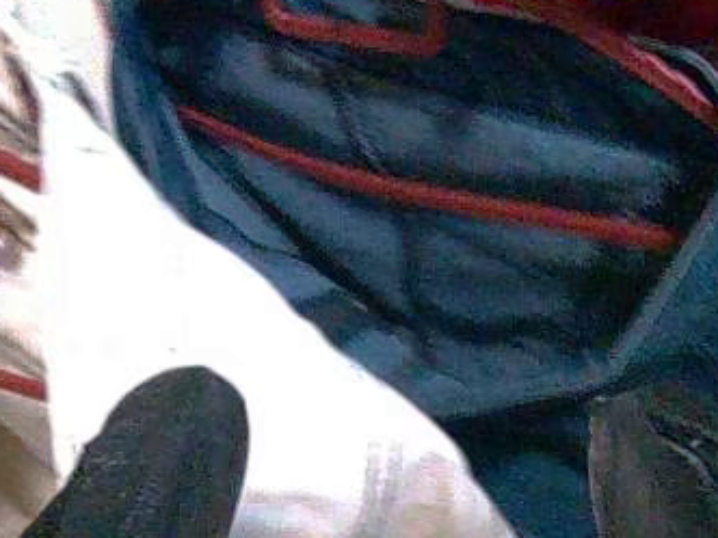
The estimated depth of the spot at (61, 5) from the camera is 69 cm.
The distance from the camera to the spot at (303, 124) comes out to 34 cm.
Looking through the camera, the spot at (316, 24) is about 32 cm away.
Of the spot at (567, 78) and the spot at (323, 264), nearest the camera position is the spot at (567, 78).
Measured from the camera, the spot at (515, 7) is 28 cm away.
